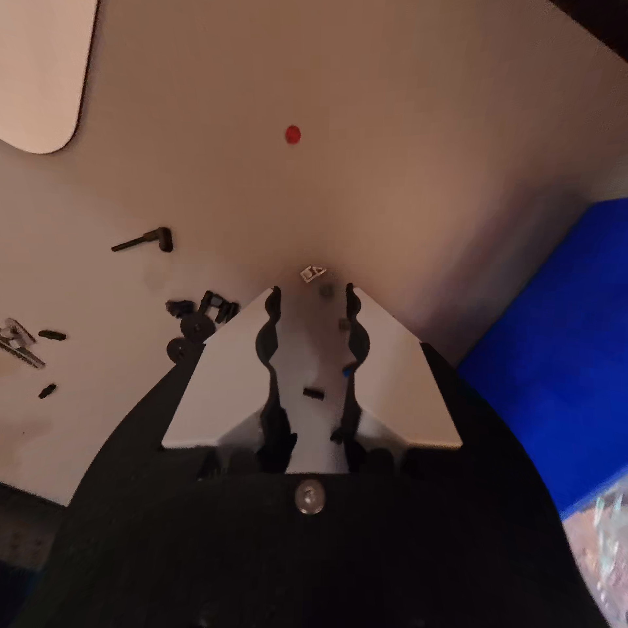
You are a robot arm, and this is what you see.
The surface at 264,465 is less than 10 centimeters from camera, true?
no
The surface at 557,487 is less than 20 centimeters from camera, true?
yes
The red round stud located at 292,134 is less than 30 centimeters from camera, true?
yes
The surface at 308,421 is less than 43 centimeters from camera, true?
yes
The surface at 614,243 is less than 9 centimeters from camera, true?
no
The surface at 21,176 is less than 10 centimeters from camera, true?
no
